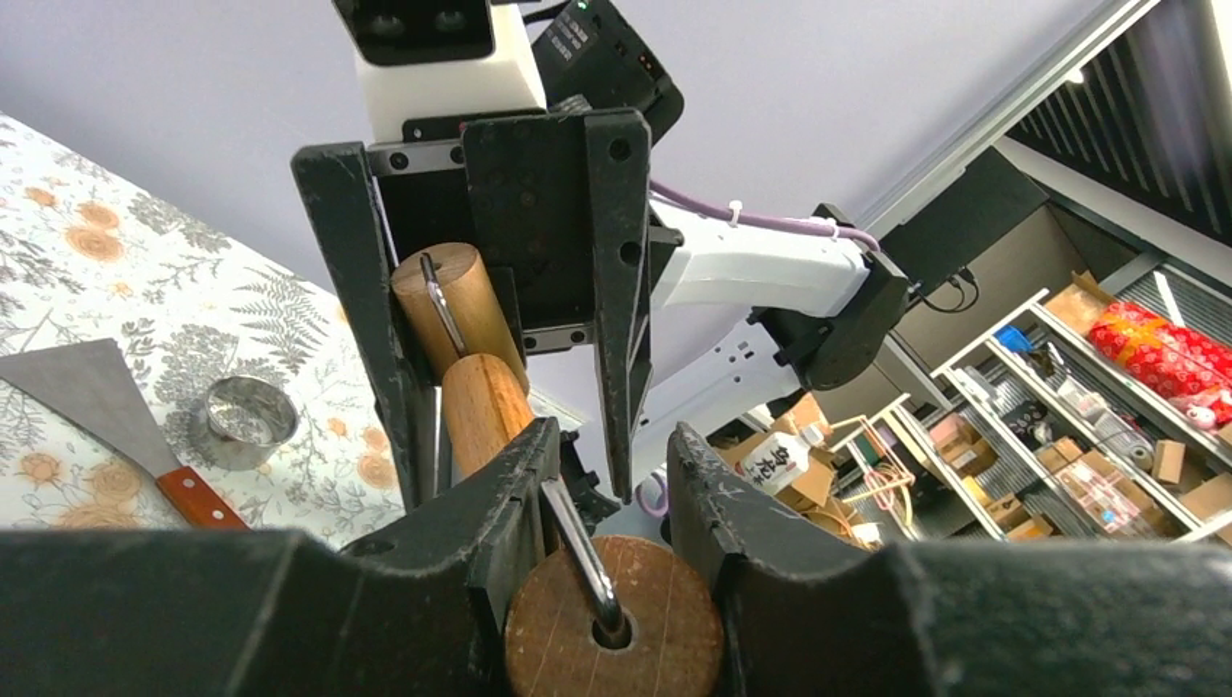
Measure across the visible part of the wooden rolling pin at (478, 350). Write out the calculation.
True span ≈ 2.7 cm
Edges: (435, 366), (512, 339)
Span in pixels = √((512 - 435)² + (366 - 339)²) = 82 px
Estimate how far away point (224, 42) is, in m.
0.58
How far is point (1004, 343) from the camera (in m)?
3.87
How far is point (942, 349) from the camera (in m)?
4.07
